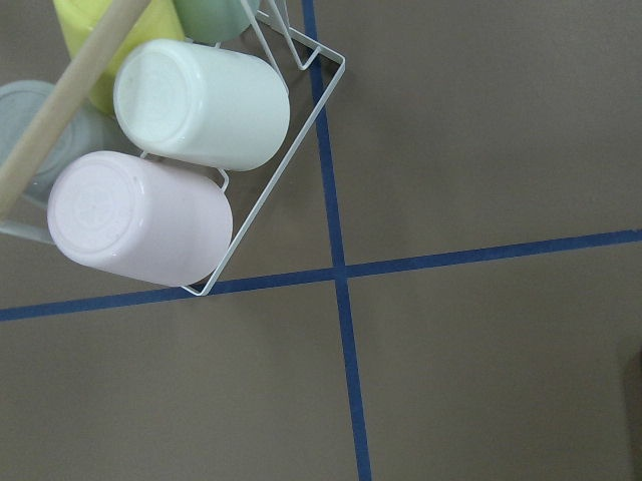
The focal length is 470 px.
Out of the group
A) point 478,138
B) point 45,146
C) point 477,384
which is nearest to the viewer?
point 45,146

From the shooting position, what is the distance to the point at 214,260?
28.8 cm

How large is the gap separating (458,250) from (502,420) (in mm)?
134

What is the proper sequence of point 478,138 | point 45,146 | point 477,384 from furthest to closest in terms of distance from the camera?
1. point 478,138
2. point 477,384
3. point 45,146

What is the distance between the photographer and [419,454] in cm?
35.7

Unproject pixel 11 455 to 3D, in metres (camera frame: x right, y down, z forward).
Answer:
(-0.251, 0.172, 0.375)

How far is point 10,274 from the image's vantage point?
0.394 metres

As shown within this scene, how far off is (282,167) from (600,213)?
10.17 inches

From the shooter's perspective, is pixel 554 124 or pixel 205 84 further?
pixel 554 124

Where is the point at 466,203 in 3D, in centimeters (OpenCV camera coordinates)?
(11.8, -3.2, 37.9)

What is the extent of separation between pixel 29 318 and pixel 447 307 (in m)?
0.344

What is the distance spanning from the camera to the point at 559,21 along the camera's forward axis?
394 mm

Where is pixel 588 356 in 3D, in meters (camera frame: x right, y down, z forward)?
(0.205, 0.087, 0.358)

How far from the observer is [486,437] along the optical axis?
355 millimetres

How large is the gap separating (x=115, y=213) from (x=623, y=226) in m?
0.368

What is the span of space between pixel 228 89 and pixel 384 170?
17.5 cm

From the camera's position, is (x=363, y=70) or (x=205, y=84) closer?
(x=205, y=84)

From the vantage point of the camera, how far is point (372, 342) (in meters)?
0.369

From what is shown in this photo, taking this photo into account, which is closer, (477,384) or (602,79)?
(477,384)

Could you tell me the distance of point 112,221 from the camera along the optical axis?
22.4 cm

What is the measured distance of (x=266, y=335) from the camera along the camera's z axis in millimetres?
375

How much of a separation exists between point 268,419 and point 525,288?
227 millimetres

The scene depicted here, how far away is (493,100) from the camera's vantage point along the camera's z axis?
0.388 m
